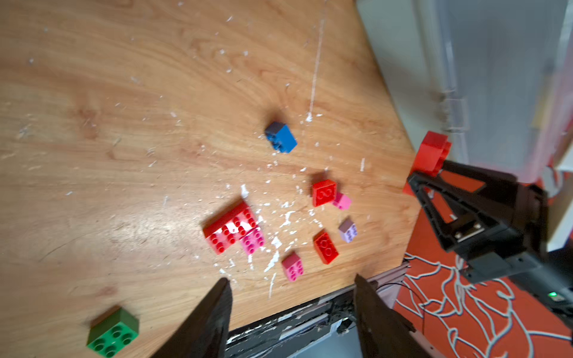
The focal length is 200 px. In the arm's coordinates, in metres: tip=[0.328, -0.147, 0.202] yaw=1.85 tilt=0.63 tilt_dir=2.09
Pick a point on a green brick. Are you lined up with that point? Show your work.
Green brick: at (116, 331)
Spot straight below the gripper: (200, 175)
Error right in the picture ~ -0.106 m
Error up in the picture ~ -0.135 m
Picture right, in the arm's axes = (cos(yaw), sin(yaw)) = (cos(1.85), sin(1.85)) = (-0.276, 0.961)
Picture up, in the arm's axes = (-sin(yaw), cos(yaw)) = (-0.961, -0.276)
Move = error right * picture right + error up * picture up = -0.106 * (-0.276, 0.961) + (-0.135) * (-0.961, -0.276) = (0.159, -0.065) m
Target = tip + move = (0.328, -0.147) + (0.159, -0.065) = (0.487, -0.212) m
Length of the move = sqrt(0.159**2 + (-0.065)**2) = 0.172 m
Lined up (within 0.02 m)? 0.172 >= 0.02, so no
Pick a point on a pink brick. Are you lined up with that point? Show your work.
Pink brick: at (293, 269)
Spot straight below the gripper: (200, 175)
Error right in the picture ~ 0.120 m
Error up in the picture ~ -0.177 m
Picture right, in the arm's axes = (cos(yaw), sin(yaw)) = (cos(1.85), sin(1.85)) = (-0.276, 0.961)
Picture up, in the arm's axes = (-sin(yaw), cos(yaw)) = (-0.961, -0.276)
Move = error right * picture right + error up * picture up = 0.120 * (-0.276, 0.961) + (-0.177) * (-0.961, -0.276) = (0.137, 0.164) m
Target = tip + move = (0.328, -0.147) + (0.137, 0.164) = (0.465, 0.017) m
Length of the move = sqrt(0.137**2 + 0.164**2) = 0.214 m
Lined up (within 0.02 m)? 0.214 >= 0.02, so no
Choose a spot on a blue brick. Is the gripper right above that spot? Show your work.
Blue brick: at (277, 132)
Spot straight below the gripper: (200, 175)
Error right in the picture ~ 0.089 m
Error up in the picture ~ 0.043 m
Picture right, in the arm's axes = (cos(yaw), sin(yaw)) = (cos(1.85), sin(1.85)) = (-0.276, 0.961)
Picture up, in the arm's axes = (-sin(yaw), cos(yaw)) = (-0.961, -0.276)
Move = error right * picture right + error up * picture up = 0.089 * (-0.276, 0.961) + 0.043 * (-0.961, -0.276) = (-0.066, 0.074) m
Target = tip + move = (0.328, -0.147) + (-0.066, 0.074) = (0.262, -0.073) m
Length of the move = sqrt((-0.066)**2 + 0.074**2) = 0.099 m
Lined up (within 0.02 m)? 0.099 >= 0.02, so no
